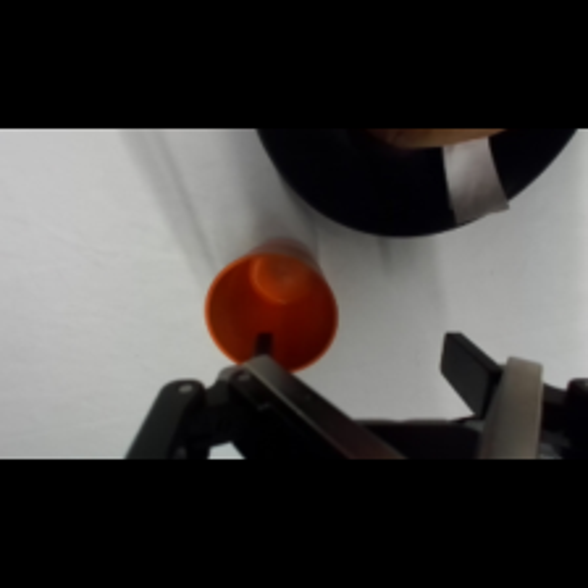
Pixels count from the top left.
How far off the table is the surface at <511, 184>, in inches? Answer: 2.1 inches.
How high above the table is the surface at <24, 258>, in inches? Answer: 0.0 inches.
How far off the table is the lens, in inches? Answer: 9.8 inches.
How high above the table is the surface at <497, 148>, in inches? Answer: 1.3 inches.
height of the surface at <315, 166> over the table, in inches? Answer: 1.4 inches.
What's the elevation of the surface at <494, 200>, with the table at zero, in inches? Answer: 2.4 inches.
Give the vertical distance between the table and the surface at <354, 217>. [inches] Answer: 2.1 inches.
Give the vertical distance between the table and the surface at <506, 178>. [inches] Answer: 1.9 inches.
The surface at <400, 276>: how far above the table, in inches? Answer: 0.0 inches.
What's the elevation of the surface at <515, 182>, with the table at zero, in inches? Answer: 2.2 inches.
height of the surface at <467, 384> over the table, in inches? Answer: 5.5 inches.
